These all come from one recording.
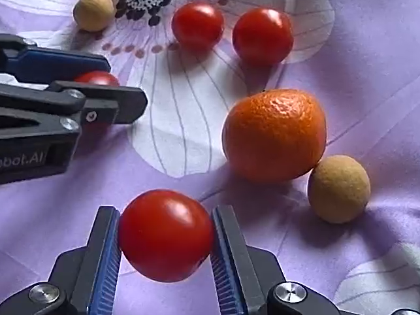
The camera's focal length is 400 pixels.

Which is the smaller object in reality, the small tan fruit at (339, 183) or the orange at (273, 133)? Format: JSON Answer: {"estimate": "small tan fruit"}
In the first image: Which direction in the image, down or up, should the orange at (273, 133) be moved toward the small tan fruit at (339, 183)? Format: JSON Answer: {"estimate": "down"}
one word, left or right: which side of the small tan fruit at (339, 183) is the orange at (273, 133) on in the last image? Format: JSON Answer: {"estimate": "left"}
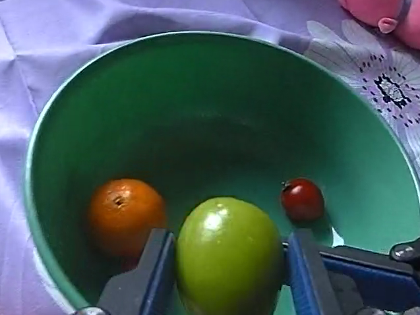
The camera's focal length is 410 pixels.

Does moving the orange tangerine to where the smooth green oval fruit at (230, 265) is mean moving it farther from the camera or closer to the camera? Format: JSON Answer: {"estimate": "closer"}
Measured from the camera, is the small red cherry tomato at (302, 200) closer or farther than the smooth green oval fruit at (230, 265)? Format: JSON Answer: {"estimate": "farther"}
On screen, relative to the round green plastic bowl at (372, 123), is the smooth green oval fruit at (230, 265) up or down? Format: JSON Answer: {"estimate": "down"}
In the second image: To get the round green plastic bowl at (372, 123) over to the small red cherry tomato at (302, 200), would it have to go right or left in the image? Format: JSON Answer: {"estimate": "left"}
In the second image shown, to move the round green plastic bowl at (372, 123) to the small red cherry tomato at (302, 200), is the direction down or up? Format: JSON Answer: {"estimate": "down"}
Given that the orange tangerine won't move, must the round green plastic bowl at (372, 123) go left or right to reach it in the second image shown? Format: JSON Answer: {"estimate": "left"}
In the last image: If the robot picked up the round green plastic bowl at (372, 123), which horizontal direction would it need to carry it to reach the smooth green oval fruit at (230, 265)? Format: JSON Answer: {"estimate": "left"}
